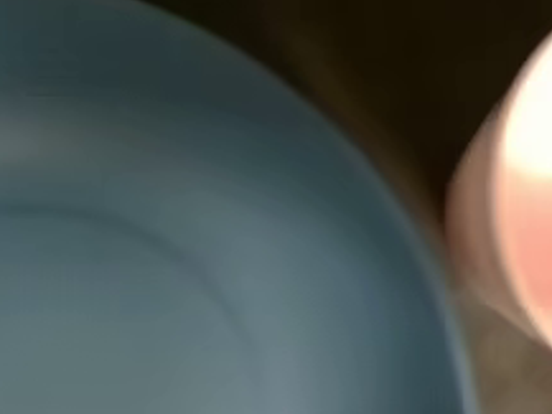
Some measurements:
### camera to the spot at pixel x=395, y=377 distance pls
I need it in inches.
7.3 inches from the camera.

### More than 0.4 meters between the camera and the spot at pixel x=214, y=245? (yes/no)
No

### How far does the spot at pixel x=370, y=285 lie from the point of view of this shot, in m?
Maybe 0.186 meters.

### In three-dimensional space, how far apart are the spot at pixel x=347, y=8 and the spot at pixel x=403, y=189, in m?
Straight line: 0.051 meters.

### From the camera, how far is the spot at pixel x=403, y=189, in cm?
About 22.1 centimeters from the camera.

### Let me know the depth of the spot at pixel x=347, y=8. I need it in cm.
22.5 centimeters.

